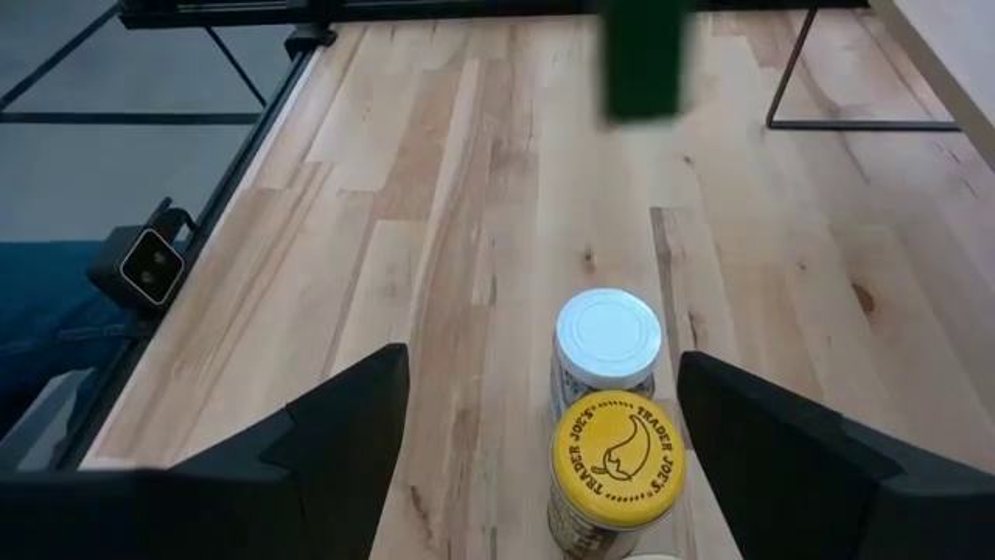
What would you say the width of the lid at column 616, row 441 is?

1.8 in

